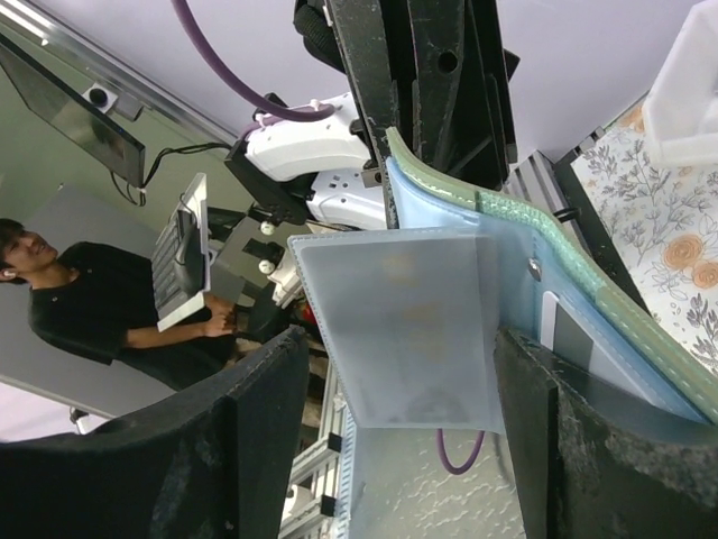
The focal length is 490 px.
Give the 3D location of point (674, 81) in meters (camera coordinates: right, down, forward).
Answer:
(0.336, -0.200, 0.485)

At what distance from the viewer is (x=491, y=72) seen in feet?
0.70

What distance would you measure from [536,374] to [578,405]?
2.0 cm

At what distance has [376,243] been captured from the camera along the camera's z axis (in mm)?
129

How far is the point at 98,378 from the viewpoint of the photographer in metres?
2.07

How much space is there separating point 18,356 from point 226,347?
0.74 m

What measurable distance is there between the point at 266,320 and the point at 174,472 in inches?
74.73

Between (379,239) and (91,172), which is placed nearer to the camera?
(379,239)

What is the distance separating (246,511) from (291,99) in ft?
2.37

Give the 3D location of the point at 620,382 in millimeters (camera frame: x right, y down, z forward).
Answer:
(50, 22, 88)

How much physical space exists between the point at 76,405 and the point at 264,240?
1.16 m

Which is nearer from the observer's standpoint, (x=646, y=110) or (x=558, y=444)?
(x=558, y=444)

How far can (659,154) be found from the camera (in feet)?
1.59

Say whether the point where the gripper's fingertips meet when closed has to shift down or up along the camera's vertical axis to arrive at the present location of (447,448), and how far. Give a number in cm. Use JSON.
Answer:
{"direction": "down", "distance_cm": 20.3}

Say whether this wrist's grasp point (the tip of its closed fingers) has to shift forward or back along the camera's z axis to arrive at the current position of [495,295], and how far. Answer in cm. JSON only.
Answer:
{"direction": "back", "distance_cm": 1.8}

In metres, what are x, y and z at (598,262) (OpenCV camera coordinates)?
(0.278, -0.009, 0.539)

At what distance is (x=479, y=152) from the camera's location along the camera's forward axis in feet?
0.70

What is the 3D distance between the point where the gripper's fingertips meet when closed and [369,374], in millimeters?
20

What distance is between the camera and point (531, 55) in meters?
0.67

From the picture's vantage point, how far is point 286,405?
0.12m

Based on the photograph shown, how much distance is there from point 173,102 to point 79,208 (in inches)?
80.31

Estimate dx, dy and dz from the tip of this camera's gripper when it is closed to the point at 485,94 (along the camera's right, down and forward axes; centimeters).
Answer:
(4.2, -9.6, 5.9)

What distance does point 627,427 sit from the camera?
0.07m

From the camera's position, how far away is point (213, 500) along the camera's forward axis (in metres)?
0.08

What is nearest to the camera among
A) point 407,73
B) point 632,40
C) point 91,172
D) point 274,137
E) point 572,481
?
point 572,481

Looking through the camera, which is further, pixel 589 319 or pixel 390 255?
pixel 390 255

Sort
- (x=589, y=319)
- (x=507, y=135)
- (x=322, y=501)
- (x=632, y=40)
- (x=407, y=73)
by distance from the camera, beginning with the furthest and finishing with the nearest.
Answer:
(x=322, y=501), (x=632, y=40), (x=507, y=135), (x=407, y=73), (x=589, y=319)
